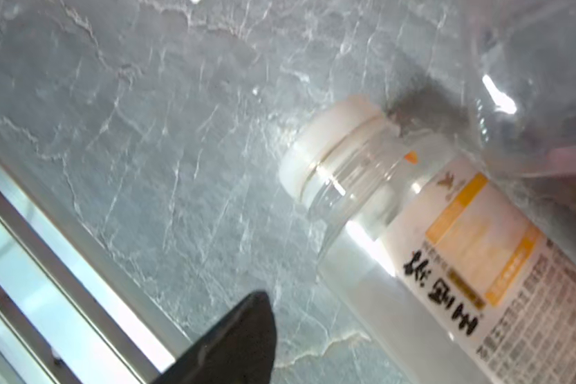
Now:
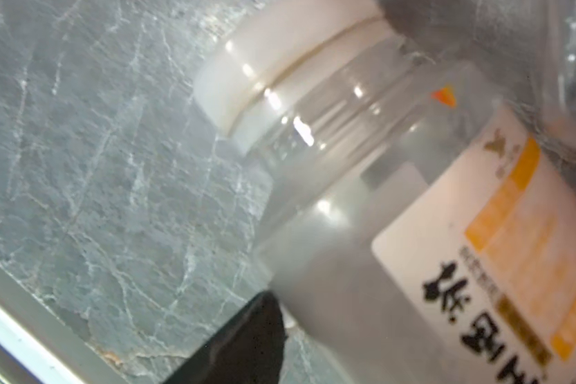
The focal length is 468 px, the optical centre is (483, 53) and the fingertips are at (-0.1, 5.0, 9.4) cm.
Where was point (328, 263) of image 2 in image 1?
[349, 263]
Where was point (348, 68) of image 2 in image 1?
[362, 148]
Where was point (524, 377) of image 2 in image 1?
[468, 316]
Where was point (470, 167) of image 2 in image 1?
[428, 196]
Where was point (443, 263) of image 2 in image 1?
[413, 252]
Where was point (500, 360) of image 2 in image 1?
[452, 307]
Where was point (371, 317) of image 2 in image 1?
[377, 288]
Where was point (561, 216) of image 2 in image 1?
[494, 221]
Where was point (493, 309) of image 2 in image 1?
[445, 276]
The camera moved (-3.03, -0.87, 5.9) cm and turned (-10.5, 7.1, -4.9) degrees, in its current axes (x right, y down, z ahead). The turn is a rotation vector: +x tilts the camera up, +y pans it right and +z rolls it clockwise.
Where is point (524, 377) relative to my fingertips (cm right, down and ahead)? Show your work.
Match in image 1: (468, 316)
Lens distortion: small
With the camera's turn undone = (468, 316) rotated by (10.5, -7.1, 4.9) degrees = (395, 211)
Parallax in y = 211 - 377 = -166 px
Pixels from centre = 211 - 53 = 158 px
Depth = (focal length · move down - pixels from centre · move ahead) / parallax = (468 · (-0.87) - 158 · 5.9) / (-166) = (-407.16 - 932.2) / (-166) = -1339.36 / (-166) = 8.1 cm
Right of the camera ≈ 0.7 cm
Down from the camera ≈ 5.2 cm
Offset = (right, down, depth) - fingertips = (0.7, 5.2, 8.1) - (-0.1, 5.0, 9.4) = (0.8, 0.2, -1.3) cm
Between the fingers? yes
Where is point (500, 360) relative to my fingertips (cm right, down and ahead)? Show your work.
Match in image 1: (452, 307)
Lens distortion: small
With the camera's turn undone = (452, 307) rotated by (10.5, -7.1, 4.9) degrees = (381, 203)
Parallax in y = 203 - 360 = -157 px
Pixels from centre = 203 - 53 = 150 px
Depth = (focal length · move down - pixels from centre · move ahead) / parallax = (468 · (-0.87) - 150 · 5.9) / (-157) = (-407.16 - 885) / (-157) = -1292.16 / (-157) = 8.2 cm
Right of the camera ≈ 0.3 cm
Down from the camera ≈ 5.1 cm
Offset = (right, down, depth) - fingertips = (0.3, 5.1, 8.2) - (-0.1, 5.0, 9.4) = (0.4, 0.1, -1.2) cm
Between the fingers? yes
